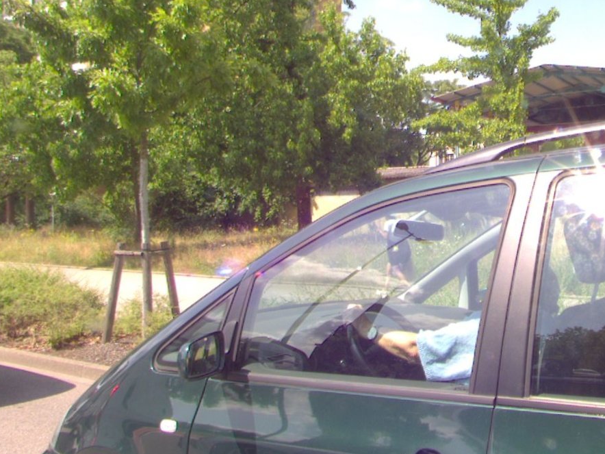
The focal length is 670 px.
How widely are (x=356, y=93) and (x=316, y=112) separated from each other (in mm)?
2507

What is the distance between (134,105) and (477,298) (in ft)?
17.1

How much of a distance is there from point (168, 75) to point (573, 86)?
145 feet

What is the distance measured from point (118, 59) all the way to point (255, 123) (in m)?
11.4

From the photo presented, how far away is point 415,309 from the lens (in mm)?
3328

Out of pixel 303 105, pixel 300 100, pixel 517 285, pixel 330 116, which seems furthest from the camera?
pixel 300 100

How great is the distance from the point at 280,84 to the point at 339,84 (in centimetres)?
855

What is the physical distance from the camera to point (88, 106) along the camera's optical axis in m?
8.37

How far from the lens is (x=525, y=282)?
2131mm

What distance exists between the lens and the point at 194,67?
27.2 ft

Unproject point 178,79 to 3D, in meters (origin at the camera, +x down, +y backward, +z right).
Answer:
(-1.58, -7.85, -1.32)

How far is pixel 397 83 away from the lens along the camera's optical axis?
1749cm

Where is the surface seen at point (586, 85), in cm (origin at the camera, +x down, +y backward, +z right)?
(-976, -4536, 2032)

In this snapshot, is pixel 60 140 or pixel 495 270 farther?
pixel 60 140

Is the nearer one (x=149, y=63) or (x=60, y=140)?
(x=149, y=63)

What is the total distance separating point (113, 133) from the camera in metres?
8.33

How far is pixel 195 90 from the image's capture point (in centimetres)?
857

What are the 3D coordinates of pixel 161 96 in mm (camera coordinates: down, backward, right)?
(-1452, -8259, -1571)

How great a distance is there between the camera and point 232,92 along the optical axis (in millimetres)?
8866

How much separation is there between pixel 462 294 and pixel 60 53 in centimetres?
603

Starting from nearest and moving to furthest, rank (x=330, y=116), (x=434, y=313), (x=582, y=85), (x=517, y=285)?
(x=517, y=285)
(x=434, y=313)
(x=330, y=116)
(x=582, y=85)

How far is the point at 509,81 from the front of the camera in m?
16.1

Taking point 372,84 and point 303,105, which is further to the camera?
point 303,105
